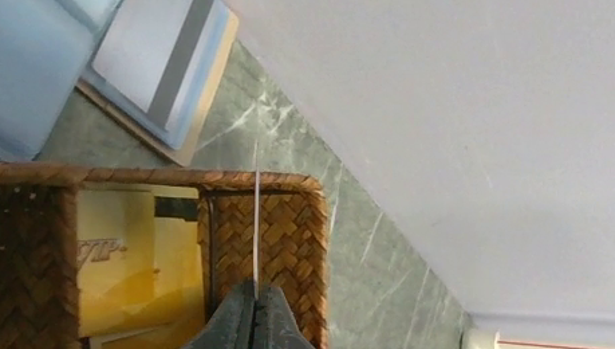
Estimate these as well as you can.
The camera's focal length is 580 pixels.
What's the difference between how far the surface at (282, 142) is and how far the surface at (189, 258) is from the camera?
0.099 m

Quick one: depth of the surface at (152, 270)?
0.282 m

Depth to the surface at (90, 118), please.
0.267 m

What's the depth of the surface at (190, 181) in this frame?
0.210 m

Distance, the surface at (152, 270) to the surface at (189, 258)?
0.030 m

